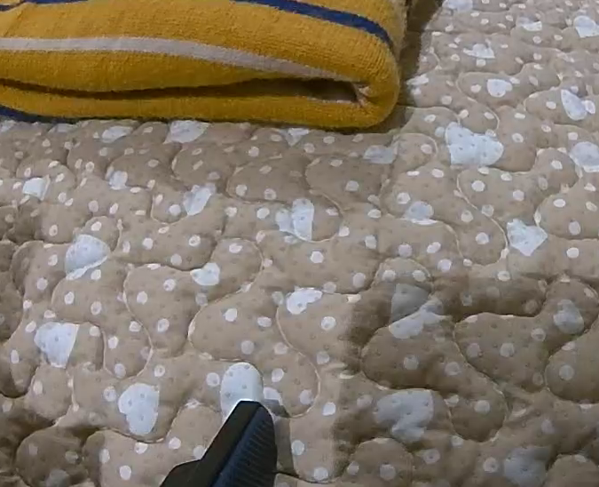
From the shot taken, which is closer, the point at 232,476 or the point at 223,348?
the point at 232,476

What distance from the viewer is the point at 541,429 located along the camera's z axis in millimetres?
110

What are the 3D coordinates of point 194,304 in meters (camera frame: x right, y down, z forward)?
(-0.027, 0.015, 0.139)

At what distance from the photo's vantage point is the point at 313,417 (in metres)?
0.12

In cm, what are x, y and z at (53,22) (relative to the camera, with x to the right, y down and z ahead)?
(-9.4, -7.8, 17.4)

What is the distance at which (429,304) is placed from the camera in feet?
0.43

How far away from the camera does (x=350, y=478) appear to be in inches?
4.43

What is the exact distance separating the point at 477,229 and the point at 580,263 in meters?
0.03

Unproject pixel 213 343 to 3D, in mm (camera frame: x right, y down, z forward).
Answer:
(-22, 24, 132)

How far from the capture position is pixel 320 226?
0.15 meters

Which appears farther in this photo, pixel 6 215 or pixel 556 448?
pixel 6 215

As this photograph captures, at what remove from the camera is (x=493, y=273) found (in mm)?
132

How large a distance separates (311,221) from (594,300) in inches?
3.07

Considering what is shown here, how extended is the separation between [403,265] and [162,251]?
2.59 inches

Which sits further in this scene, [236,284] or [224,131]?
[224,131]

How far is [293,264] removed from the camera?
0.464ft

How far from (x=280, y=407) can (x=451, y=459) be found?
0.04m

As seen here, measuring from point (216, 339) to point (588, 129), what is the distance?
0.434 ft

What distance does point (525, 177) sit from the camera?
0.482 feet

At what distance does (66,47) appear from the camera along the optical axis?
17.1cm

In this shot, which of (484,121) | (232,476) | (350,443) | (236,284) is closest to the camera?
(232,476)

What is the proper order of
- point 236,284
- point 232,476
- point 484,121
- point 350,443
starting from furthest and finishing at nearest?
point 484,121 > point 236,284 > point 350,443 > point 232,476

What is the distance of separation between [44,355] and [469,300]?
0.11 meters
